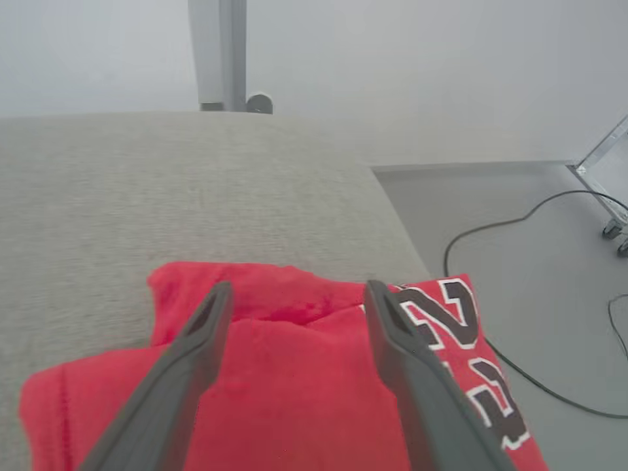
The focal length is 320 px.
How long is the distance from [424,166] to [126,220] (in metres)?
0.690

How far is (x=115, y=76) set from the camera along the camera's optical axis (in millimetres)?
388

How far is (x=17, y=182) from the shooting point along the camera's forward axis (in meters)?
0.213

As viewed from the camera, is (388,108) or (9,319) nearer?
(9,319)

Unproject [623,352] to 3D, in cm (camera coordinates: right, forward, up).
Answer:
(55.2, 58.4, -21.0)

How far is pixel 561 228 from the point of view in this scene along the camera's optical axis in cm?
74.7

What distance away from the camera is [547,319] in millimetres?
598

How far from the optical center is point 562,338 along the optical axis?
0.582 meters

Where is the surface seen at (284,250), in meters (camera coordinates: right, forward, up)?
(-0.021, 0.231, -0.011)

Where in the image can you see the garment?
[292,366]

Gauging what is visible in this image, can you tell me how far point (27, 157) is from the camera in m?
0.231

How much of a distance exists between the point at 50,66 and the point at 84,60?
3.9 cm

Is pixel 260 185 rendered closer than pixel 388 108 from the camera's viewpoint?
Yes

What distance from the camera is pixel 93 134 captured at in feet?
0.866

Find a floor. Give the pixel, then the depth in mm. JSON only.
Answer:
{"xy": [561, 314], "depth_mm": 609}

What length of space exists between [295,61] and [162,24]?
0.615ft

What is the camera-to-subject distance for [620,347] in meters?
0.591

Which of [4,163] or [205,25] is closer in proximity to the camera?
[4,163]

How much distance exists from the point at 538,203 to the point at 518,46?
371mm
